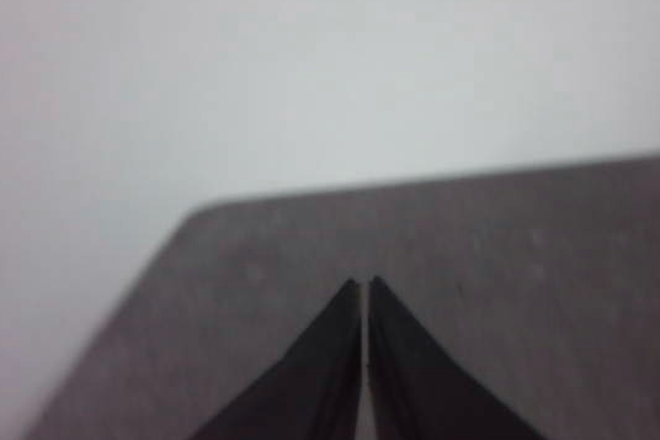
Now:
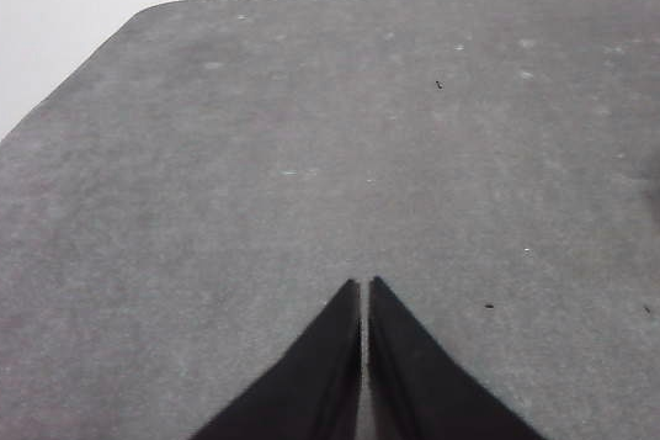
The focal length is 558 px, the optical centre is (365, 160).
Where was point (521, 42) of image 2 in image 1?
[532, 237]
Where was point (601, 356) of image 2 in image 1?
out of view
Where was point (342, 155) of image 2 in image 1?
hidden
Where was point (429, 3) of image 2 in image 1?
[445, 194]
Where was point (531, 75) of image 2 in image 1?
[544, 276]
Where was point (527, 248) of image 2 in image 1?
out of view
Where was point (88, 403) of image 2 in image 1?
out of view
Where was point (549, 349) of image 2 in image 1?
out of view
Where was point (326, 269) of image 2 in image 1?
out of view
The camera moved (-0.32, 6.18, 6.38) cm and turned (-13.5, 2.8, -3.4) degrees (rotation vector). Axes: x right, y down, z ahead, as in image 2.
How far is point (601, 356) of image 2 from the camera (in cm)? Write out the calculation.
Same point in image 1: out of view, so can't triangulate
Estimated depth ≈ 24.3 cm
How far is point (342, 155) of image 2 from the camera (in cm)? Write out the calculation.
Same point in image 1: hidden, so can't triangulate
Estimated depth ≈ 38.5 cm
